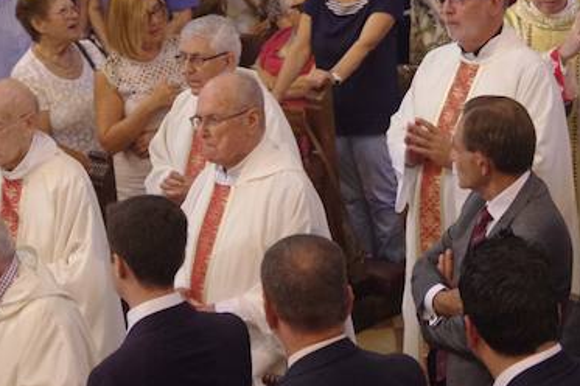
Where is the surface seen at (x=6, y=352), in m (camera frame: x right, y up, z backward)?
(-0.78, -0.44, -5.19)

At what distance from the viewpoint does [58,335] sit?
17.1ft

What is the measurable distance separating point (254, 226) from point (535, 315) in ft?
6.86

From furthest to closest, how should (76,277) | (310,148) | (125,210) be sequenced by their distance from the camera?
1. (310,148)
2. (76,277)
3. (125,210)

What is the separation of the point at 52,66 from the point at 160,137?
96cm

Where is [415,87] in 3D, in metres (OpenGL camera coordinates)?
(0.47, 0.39, -6.83)

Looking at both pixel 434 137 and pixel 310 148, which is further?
pixel 310 148

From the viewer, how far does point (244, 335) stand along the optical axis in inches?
191

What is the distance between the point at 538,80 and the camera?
254 inches

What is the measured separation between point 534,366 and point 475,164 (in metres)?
1.31

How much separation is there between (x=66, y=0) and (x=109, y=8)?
0.99ft

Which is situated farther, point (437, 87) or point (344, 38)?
point (344, 38)

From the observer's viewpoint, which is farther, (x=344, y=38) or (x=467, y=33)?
(x=344, y=38)

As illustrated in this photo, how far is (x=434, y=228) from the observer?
6.62 meters

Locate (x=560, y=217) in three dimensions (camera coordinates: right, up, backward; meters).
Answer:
(0.75, -0.07, -5.13)

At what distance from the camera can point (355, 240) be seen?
7.88m

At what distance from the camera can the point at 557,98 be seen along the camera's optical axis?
645 centimetres

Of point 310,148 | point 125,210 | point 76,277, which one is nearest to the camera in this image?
point 125,210

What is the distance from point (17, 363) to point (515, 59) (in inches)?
86.6

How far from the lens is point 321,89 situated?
26.3 ft

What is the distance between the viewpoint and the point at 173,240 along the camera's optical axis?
15.7 ft

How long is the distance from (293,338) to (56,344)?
47.4 inches

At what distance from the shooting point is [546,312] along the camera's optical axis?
3.90 m
